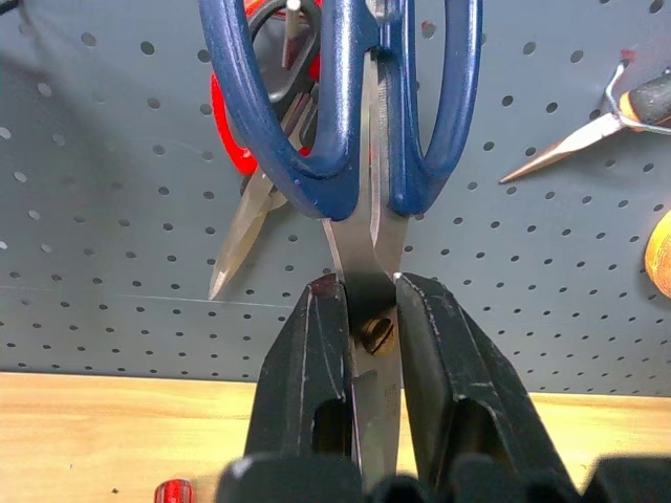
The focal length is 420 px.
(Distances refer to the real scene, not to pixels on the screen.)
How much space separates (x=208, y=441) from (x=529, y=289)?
0.263 m

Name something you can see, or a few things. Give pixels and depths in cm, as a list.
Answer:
- dark-blue-handled scissors [336, 105]: 8.7 cm

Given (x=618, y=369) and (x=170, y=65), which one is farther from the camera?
(x=618, y=369)

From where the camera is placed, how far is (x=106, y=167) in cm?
22.3

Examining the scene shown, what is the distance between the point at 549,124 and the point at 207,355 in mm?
294

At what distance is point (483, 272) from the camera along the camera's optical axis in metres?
0.288

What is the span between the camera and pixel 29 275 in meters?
0.273

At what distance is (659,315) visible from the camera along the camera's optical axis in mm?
338

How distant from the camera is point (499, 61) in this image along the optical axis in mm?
201

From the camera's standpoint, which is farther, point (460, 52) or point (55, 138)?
point (55, 138)

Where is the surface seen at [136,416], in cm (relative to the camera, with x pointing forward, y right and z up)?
(30.9, -15.0, -12.3)

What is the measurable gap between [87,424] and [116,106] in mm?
235

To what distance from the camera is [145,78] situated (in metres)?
0.198

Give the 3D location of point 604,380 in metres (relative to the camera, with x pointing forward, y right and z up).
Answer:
(0.374, 0.247, -0.116)

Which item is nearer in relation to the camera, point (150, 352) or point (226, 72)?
point (226, 72)

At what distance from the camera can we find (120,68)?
19.4 cm

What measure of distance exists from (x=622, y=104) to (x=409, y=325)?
0.198m

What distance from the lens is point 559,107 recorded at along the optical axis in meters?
0.218
